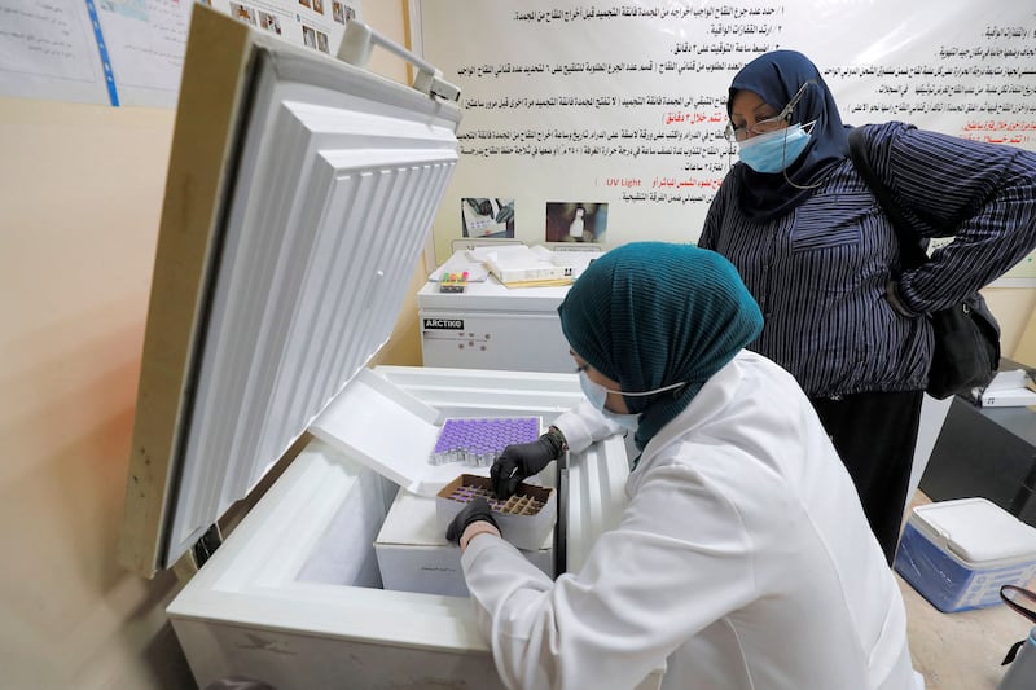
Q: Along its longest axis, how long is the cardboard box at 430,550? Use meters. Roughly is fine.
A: Approximately 0.25 m
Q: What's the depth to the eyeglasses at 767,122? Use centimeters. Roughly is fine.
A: Approximately 98 cm
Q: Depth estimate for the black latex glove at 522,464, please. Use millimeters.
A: Approximately 804 mm
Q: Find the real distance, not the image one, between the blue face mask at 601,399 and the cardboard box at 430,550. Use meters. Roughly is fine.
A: Approximately 0.31 m
